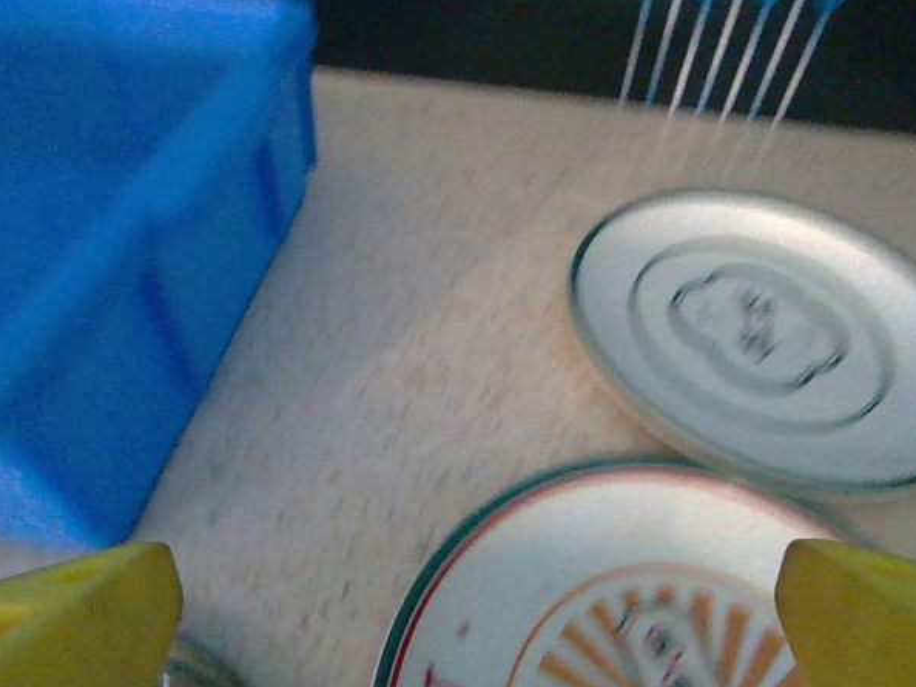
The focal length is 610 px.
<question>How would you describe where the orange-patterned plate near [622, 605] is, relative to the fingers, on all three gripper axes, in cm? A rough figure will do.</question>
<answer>Right: 5 centimeters, down: 9 centimeters and forward: 7 centimeters.</answer>
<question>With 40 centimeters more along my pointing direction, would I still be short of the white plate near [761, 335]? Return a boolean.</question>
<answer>False</answer>
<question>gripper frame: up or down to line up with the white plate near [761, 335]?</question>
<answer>Down.</answer>
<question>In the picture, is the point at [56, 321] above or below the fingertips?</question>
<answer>Above.</answer>
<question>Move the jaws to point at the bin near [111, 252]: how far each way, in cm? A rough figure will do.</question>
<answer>Left: 9 centimeters and up: 3 centimeters.</answer>
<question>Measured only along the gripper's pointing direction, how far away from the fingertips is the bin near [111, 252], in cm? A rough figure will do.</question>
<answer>About 8 centimeters.</answer>
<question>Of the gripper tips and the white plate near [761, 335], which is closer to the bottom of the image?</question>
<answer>The gripper tips.</answer>
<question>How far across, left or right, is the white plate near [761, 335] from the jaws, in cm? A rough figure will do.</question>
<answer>Right: 14 centimeters.</answer>
